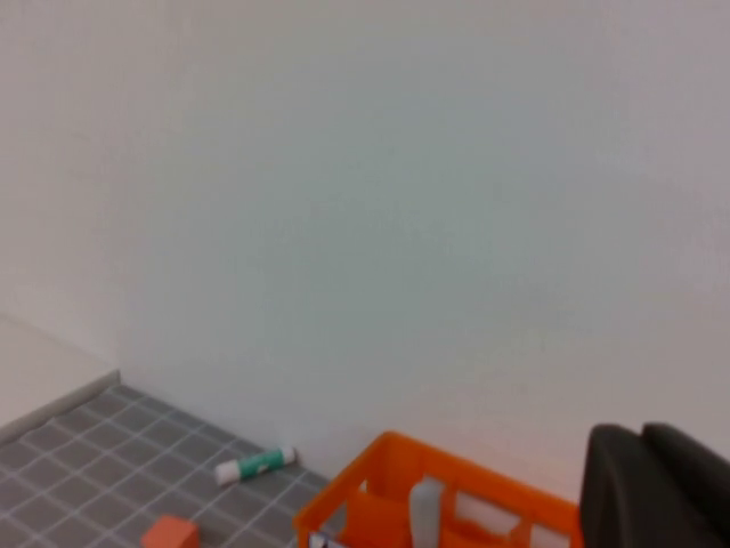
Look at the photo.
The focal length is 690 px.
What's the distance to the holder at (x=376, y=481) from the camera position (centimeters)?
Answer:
58.8 centimeters
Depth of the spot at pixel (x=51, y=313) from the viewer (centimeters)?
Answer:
93.5 centimeters
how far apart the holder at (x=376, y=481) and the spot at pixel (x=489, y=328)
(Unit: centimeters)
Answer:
16.1 centimeters
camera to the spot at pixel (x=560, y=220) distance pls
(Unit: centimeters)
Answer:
50.2 centimeters
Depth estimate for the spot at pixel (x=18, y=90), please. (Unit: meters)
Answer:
0.795 meters
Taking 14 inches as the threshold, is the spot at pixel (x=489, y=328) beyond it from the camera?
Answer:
yes
